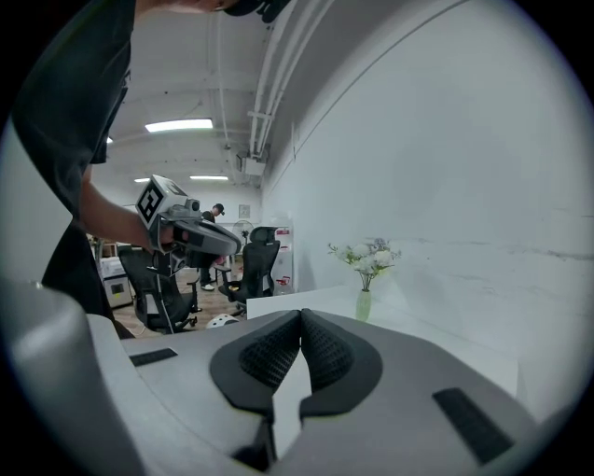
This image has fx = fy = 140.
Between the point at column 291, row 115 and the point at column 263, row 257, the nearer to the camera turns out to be the point at column 263, row 257.
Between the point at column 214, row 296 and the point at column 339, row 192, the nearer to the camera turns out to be the point at column 339, row 192.
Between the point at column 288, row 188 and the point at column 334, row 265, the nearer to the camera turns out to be the point at column 334, row 265.
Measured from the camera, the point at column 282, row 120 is 2.52 m away.
